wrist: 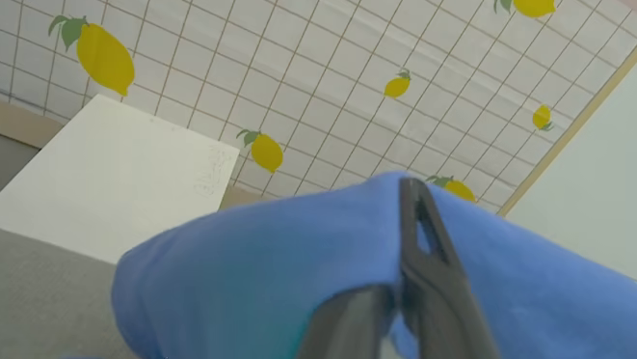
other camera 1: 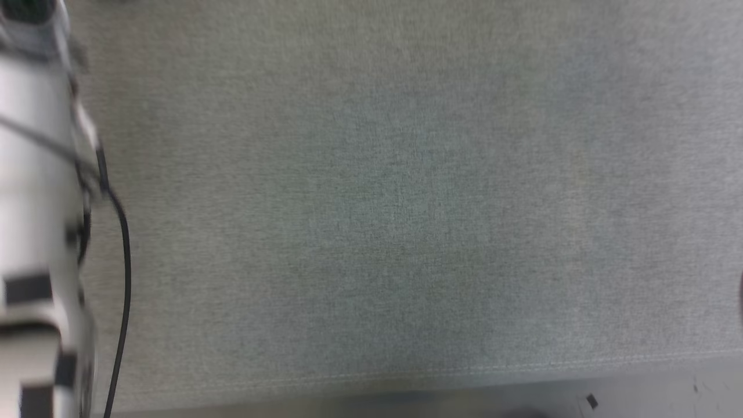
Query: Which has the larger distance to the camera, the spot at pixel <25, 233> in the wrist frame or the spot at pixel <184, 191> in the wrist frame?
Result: the spot at pixel <184, 191> in the wrist frame
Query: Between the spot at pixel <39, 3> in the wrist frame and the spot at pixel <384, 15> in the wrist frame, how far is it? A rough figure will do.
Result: 18in
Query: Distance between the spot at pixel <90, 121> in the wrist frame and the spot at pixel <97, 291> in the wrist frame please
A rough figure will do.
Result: 19in
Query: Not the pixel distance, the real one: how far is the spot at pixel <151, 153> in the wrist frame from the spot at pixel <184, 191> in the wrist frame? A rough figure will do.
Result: 3in
